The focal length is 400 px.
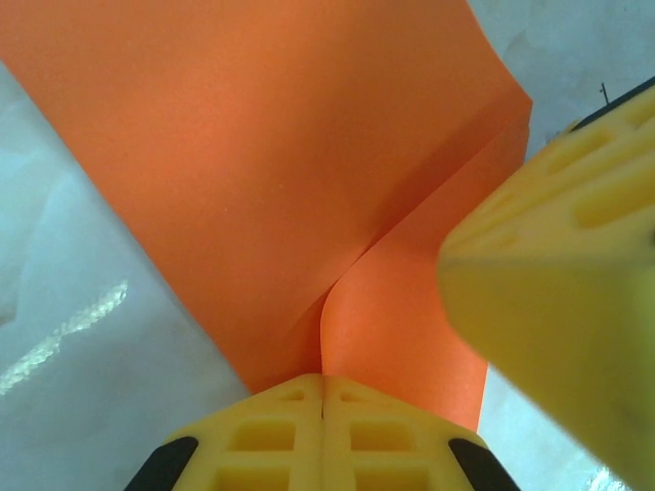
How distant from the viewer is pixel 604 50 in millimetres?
113

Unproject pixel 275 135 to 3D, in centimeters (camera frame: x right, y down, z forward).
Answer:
(-1.0, -2.4, 8.7)

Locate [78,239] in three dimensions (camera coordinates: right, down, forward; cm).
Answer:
(-4.7, -0.2, 7.8)

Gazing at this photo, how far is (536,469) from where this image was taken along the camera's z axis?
0.389 feet

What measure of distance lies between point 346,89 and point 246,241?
4.1cm

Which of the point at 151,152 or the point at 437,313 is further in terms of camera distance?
the point at 437,313

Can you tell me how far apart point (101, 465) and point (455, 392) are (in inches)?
3.36

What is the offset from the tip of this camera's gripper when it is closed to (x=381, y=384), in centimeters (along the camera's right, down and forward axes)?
(1.4, -0.1, 0.4)

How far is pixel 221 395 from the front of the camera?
8.9cm

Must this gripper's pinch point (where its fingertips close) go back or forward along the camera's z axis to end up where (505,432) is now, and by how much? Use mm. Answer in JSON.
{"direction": "forward", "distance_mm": 20}

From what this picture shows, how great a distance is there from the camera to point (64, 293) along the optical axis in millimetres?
78

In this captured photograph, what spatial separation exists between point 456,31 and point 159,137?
7.5cm

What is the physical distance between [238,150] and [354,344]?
2.01 inches

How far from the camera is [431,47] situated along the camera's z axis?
96 millimetres

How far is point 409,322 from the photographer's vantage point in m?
0.10

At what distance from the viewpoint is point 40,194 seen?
0.08 meters

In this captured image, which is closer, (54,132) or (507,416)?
(54,132)

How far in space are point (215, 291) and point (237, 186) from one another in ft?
0.07

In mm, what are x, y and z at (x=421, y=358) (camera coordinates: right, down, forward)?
(25, 28, 102)

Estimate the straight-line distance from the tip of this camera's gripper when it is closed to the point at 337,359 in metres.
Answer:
0.009

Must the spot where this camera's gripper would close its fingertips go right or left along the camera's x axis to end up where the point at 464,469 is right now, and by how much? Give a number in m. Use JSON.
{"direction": "right", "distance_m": 0.019}

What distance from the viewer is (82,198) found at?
0.08m

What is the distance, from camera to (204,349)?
0.09 meters

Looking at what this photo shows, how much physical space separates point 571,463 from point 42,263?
152mm

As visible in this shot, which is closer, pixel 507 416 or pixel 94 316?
pixel 94 316
